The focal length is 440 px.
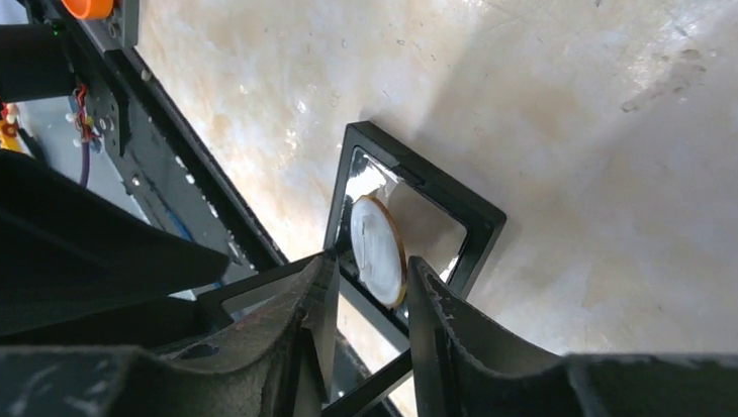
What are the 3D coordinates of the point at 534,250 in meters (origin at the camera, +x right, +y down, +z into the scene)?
(0.053, 0.014, 0.138)

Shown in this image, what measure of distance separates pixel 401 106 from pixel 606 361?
134mm

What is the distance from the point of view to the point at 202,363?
63mm

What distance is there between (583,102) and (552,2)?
2.7cm

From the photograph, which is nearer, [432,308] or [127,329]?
[432,308]

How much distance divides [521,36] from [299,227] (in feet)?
0.501

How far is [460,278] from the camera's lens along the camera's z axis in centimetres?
15.2

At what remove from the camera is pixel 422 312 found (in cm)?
11.7

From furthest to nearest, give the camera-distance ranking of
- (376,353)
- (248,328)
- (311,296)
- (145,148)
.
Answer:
(145,148)
(376,353)
(311,296)
(248,328)

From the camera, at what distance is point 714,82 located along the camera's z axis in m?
0.092

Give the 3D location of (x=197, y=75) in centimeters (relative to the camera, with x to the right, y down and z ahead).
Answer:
(-10.2, -8.0, 26.3)

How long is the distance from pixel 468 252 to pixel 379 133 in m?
0.056

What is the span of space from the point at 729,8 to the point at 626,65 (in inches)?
0.84

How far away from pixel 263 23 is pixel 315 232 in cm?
10.3

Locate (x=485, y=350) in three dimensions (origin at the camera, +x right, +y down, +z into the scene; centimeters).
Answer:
(2.0, 2.4, 7.3)

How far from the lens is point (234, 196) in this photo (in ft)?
0.959

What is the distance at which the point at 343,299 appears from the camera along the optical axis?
0.228m

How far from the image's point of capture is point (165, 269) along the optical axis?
0.143 m

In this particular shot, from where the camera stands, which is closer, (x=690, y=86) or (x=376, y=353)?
(x=690, y=86)

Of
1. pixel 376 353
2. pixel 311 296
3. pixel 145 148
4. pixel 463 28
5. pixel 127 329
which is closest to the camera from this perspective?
pixel 311 296

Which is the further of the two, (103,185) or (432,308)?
(103,185)

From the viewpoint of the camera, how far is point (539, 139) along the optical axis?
0.411ft

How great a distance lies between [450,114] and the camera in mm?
144
